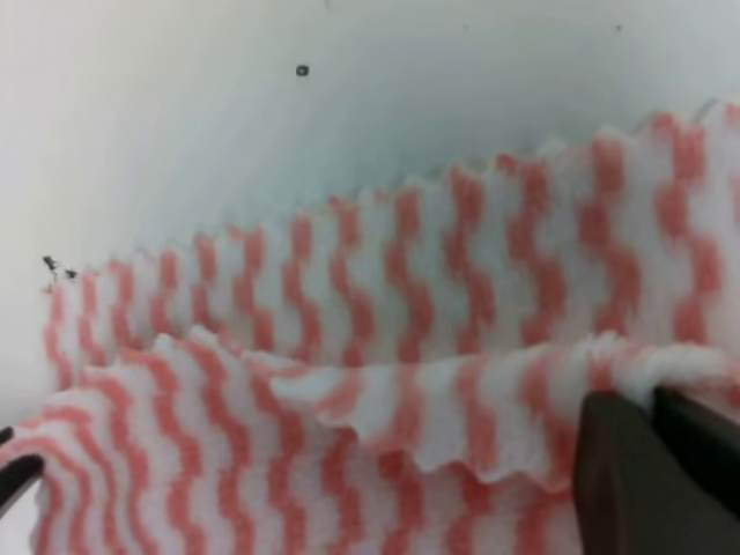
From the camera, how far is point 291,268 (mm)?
175 millimetres or so.
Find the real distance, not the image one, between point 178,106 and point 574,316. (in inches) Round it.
I'd say 5 inches.
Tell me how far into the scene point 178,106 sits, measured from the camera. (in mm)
200 millimetres or so.
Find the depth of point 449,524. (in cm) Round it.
Its depth is about 14 centimetres.
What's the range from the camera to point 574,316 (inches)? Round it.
Point 574,316 sits about 5 inches away.
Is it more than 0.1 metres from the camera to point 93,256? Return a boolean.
True
